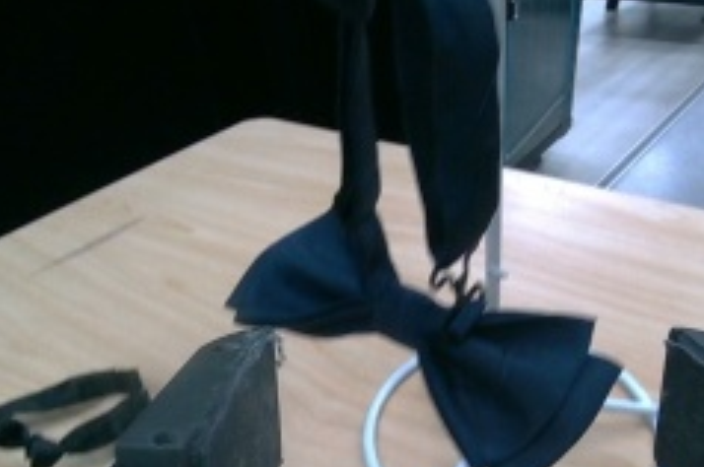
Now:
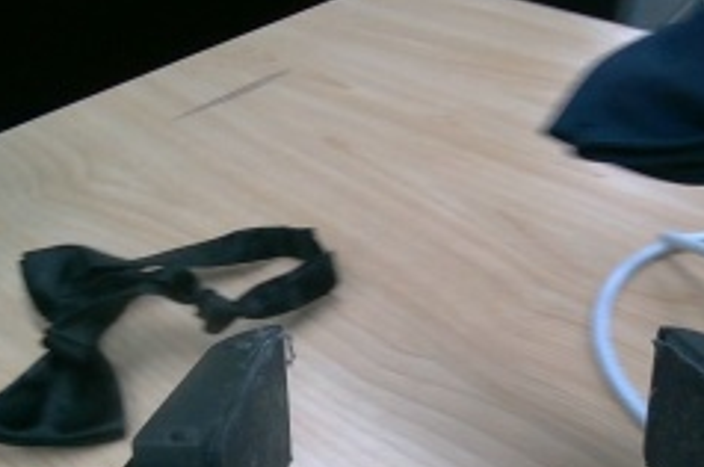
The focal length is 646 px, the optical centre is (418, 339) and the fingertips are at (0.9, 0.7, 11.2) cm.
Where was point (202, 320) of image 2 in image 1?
[29, 461]
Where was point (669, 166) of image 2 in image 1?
[310, 328]
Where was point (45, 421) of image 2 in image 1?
out of view
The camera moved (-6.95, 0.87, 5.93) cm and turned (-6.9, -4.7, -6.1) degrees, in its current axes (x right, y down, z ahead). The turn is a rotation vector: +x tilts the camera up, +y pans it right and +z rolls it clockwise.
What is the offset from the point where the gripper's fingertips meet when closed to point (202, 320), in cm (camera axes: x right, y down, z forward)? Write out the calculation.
In image 1: (29, 461)
Lens distortion: small
Corrected for the turn = (29, 461) rotated by (6.9, 4.7, 6.1) degrees = (96, 342)
Shift in x = 96 - 202 = -106 px
Pixels from centre = 96 - 418 = -322 px
Depth = (focal length × move right - pixels from centre × move ahead) / shift = (646 × (-6.95) - (-322) × 5.93) / (-106) = (-4489.7 - (-1909.46)) / (-106) = -2580.24 / (-106) = 24.3 cm
Right of the camera = (x - centre x) × depth / focal length = (202 - 418) × 24.3 / 646 = -8.1 cm
Down from the camera = (y - centre y) × depth / focal length = (320 - 339) × 24.3 / 646 = -0.7 cm
Offset = (right, down, depth) - fingertips = (-8.1, -0.7, 24.3) - (0.9, 0.7, 11.2) = (-9.0, -1.4, 13.1) cm
Would closing now pinch that exact spot? no
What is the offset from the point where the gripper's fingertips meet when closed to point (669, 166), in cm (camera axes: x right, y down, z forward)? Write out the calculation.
In image 1: (310, 328)
Lens distortion: small
Corrected for the turn = (310, 328) rotated by (6.9, 4.7, 6.1) degrees = (369, 242)
Shift in x = 369 - 669 = -300 px
Pixels from centre = 369 - 418 = -49 px
Depth = (focal length × move right - pixels from centre × move ahead) / shift = (646 × (-6.95) - (-49) × 5.93) / (-300) = (-4489.7 - (-290.57)) / (-300) = -4199.13 / (-300) = 14.0 cm
Right of the camera = (x - centre x) × depth / focal length = (669 - 418) × 14.0 / 646 = 5.4 cm
Down from the camera = (y - centre y) × depth / focal length = (166 - 339) × 14.0 / 646 = -3.7 cm
Offset = (right, down, depth) - fingertips = (5.4, -3.7, 14.0) - (0.9, 0.7, 11.2) = (4.5, -4.4, 2.8) cm
Would closing now pinch that exact spot? no
